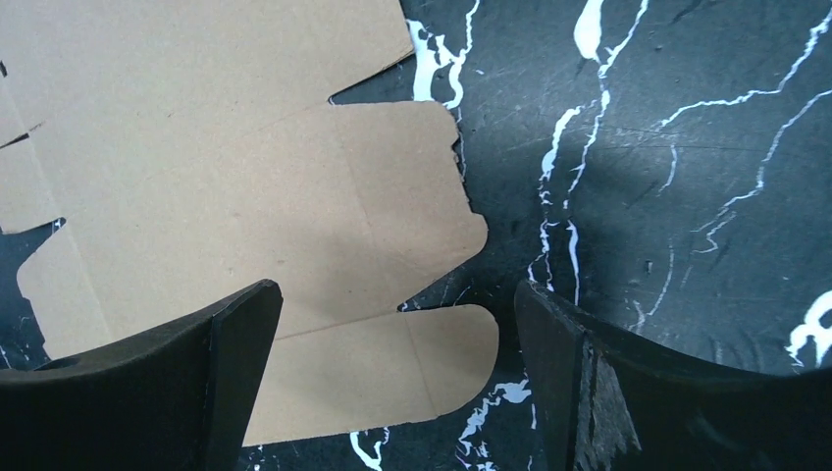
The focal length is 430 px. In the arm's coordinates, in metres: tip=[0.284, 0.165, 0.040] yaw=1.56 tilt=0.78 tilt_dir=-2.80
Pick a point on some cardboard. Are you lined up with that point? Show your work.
Cardboard: pixel (224, 183)
Where the gripper would land if lowered vertically: (418, 273)
Offset right in the picture: about -0.092 m
Offset up in the picture: about 0.036 m
Picture right, in the arm's axes = (cos(yaw), sin(yaw)) = (cos(1.56), sin(1.56)) = (0.011, 1.000)
Picture up, in the arm's axes = (-sin(yaw), cos(yaw)) = (-1.000, 0.011)
Move = offset right * picture right + offset up * picture up = -0.092 * (0.011, 1.000) + 0.036 * (-1.000, 0.011) = (-0.037, -0.092) m
Goal = tip + move = (0.284, 0.165) + (-0.037, -0.092) = (0.247, 0.073) m
Distance to move = sqrt((-0.037)^2 + (-0.092)^2) = 0.099 m
Lined up (within 0.02 m)? 0.099 >= 0.02, so no
